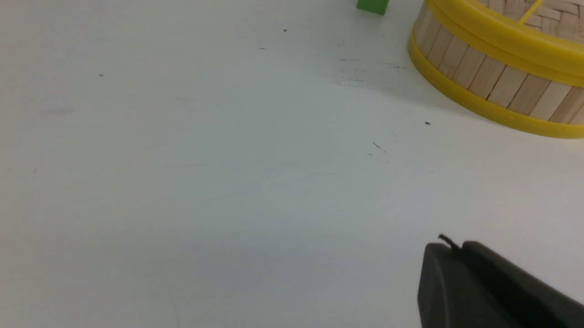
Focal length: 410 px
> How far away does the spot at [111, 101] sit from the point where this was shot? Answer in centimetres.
I'd estimate 30.5 cm.
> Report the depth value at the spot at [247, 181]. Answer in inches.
Around 10.7 in.
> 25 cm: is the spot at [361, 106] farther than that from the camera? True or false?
True
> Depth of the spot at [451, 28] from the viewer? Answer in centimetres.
Estimated at 35.8 cm.
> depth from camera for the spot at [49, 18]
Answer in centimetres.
The spot at [49, 18] sits about 36.7 cm away.
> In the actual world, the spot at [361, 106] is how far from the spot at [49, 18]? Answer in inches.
The distance is about 11.3 in.
